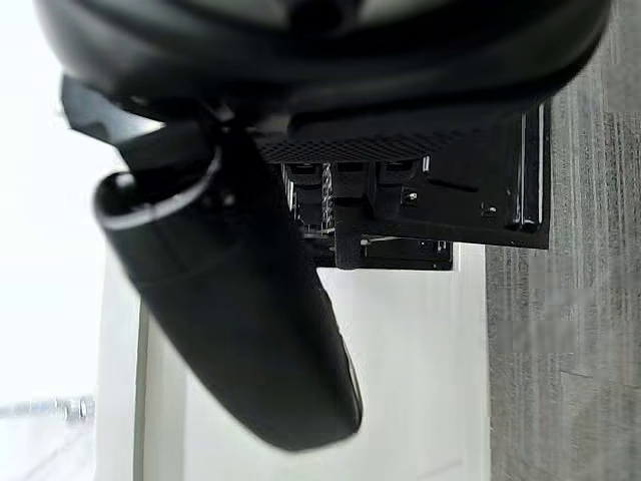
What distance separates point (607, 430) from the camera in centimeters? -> It's about 53 cm away.
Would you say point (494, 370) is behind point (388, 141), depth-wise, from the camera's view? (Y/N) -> Y.
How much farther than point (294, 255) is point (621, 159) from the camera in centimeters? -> Point (621, 159) is farther by 49 cm.
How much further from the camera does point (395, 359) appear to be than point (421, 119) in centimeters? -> Something like 54 cm.
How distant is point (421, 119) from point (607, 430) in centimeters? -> 78 cm
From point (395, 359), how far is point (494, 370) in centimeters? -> Roughly 31 cm.
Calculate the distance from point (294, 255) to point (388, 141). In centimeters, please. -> Around 3 cm.
